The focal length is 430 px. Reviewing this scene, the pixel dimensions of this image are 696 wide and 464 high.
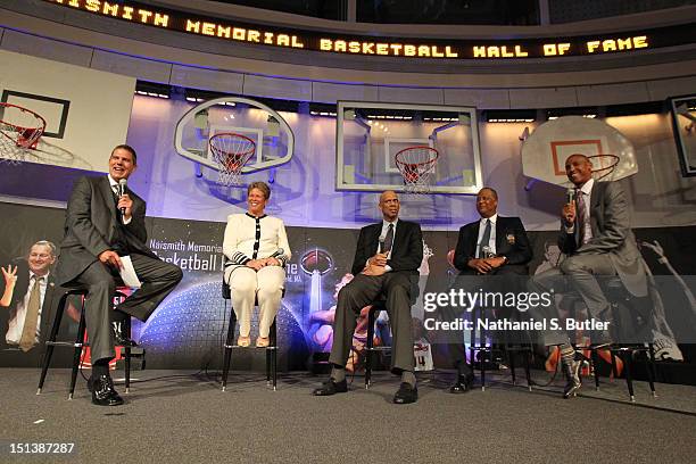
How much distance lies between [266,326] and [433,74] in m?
4.43

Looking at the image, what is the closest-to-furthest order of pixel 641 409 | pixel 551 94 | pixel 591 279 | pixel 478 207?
pixel 641 409 → pixel 591 279 → pixel 478 207 → pixel 551 94

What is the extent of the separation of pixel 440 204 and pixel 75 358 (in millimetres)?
4300

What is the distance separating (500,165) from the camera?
5.74 meters

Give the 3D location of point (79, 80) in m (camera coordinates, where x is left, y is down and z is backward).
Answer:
(2.88, -1.62, -4.64)

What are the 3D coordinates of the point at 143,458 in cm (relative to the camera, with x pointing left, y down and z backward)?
(56, 63, -120)

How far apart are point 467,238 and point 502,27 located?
4.15 meters

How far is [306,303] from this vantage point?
4.45 m

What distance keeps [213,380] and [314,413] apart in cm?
154

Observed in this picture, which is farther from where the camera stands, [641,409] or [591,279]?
[591,279]

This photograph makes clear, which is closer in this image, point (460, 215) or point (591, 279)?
point (591, 279)

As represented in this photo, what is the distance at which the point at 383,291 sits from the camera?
2.95 meters

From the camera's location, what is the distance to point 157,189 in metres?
5.10

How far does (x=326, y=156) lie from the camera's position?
5.64 m

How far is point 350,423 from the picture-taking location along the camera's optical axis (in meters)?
1.72

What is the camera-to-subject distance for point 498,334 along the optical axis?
3.13 m

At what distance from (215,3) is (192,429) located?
18.5 feet

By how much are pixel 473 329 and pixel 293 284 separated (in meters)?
1.99

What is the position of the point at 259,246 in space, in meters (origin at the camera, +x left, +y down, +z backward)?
(0.64, 0.10, -3.15)

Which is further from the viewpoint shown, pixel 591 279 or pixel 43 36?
pixel 43 36

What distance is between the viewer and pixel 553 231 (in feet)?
16.0

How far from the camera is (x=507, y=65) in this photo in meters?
5.89

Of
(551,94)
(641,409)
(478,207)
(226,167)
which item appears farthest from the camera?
(551,94)
